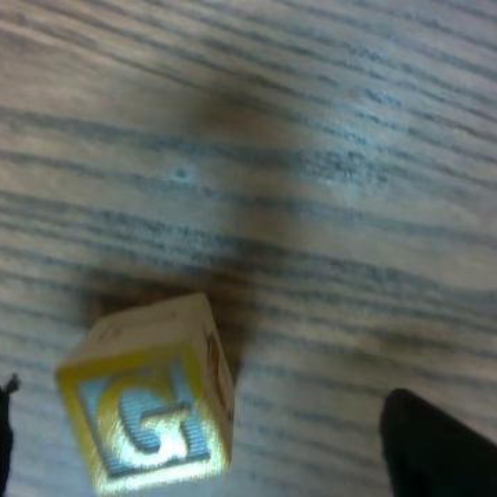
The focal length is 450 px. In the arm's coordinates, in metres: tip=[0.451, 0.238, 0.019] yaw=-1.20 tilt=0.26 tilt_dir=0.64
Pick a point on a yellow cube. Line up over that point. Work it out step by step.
Yellow cube: pixel (145, 381)
Spot straight below the gripper: (206, 410)
Gap right in the image ≈ -0.011 m
Gap up in the image ≈ 0.010 m
Image right, in the arm's axes = (cos(yaw), sin(yaw)) = (cos(-1.20), sin(-1.20)) = (0.362, -0.932)
Image up, in the arm's axes = (-sin(yaw), cos(yaw)) = (0.932, 0.362)
Move = gap right × image right + gap up × image up = -0.011 × (0.362, -0.932) + 0.010 × (0.932, 0.362) = (0.005, 0.014) m
Goal = tip + move = (0.451, 0.238) + (0.005, 0.014) = (0.456, 0.252) m
Length of the move = √(0.005² + 0.014²) = 0.015 m
Lined up before moving (within 0.02 m)? 0.015 < 0.02, so yes
